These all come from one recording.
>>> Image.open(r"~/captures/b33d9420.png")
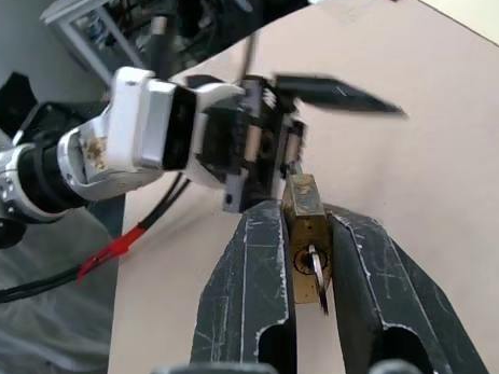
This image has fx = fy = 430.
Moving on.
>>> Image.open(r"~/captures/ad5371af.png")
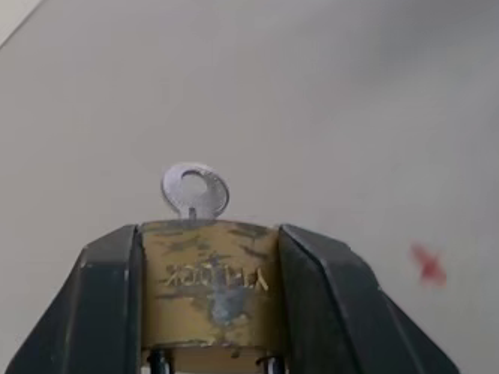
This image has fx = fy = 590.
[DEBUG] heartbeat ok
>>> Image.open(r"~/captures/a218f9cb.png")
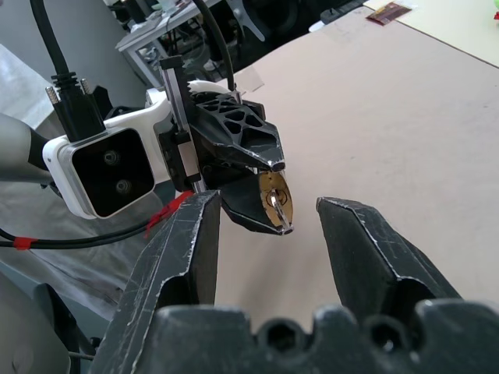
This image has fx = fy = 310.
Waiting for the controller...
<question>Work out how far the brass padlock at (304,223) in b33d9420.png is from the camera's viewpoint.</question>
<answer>Depth: 0.092 meters.</answer>
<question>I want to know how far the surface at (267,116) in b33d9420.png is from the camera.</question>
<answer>Estimated at 0.229 meters.</answer>
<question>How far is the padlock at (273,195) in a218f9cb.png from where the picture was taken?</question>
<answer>Close to 0.106 meters.</answer>
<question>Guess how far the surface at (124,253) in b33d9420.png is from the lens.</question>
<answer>About 0.379 meters.</answer>
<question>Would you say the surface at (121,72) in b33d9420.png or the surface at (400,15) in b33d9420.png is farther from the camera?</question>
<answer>That's the surface at (400,15) in b33d9420.png.</answer>
